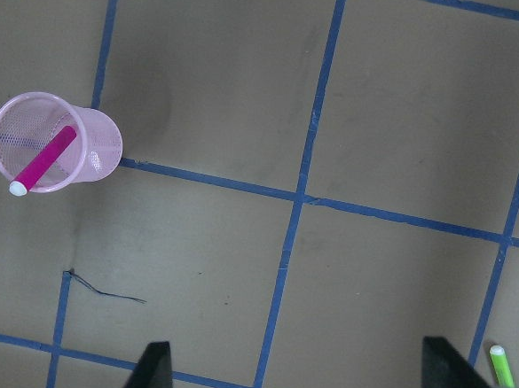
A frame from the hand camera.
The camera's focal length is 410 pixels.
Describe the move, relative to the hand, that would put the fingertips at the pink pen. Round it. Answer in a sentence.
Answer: Shift 21 centimetres left, 7 centimetres up and 21 centimetres forward.
